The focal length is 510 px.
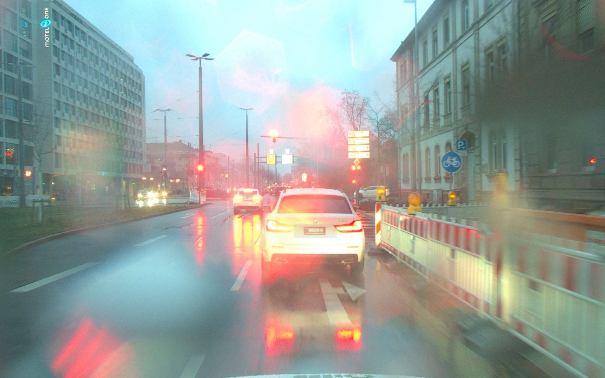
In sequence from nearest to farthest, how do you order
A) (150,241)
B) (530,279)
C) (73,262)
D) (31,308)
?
1. (530,279)
2. (31,308)
3. (73,262)
4. (150,241)

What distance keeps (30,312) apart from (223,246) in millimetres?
2651

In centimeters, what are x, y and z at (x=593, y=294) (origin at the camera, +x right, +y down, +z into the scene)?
(211, 76, 375)

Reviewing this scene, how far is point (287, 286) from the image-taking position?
7.86 m

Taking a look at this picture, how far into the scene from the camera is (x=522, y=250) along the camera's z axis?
16.0ft

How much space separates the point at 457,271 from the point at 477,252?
135 cm

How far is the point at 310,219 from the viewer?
802 cm

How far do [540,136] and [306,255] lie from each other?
1502 cm

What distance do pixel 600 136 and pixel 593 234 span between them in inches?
498

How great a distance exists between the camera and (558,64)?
720 inches

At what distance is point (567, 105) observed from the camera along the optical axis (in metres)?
17.6

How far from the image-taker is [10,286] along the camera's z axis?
7714 mm

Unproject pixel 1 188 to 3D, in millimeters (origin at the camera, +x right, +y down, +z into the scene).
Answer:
(-38646, 272, 64300)

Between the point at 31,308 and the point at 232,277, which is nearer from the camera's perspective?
the point at 31,308

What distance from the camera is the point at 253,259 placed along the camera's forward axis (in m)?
7.94

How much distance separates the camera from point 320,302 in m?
7.87

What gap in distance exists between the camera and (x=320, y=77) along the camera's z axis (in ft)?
137

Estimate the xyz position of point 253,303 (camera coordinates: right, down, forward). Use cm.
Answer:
(-82, 171, 775)

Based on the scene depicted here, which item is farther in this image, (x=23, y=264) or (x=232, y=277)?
(x=23, y=264)

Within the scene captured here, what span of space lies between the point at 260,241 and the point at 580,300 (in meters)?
4.95

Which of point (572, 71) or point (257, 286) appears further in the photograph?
point (572, 71)

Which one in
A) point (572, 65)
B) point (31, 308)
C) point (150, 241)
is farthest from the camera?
point (572, 65)

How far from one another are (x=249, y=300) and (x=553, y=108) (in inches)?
599
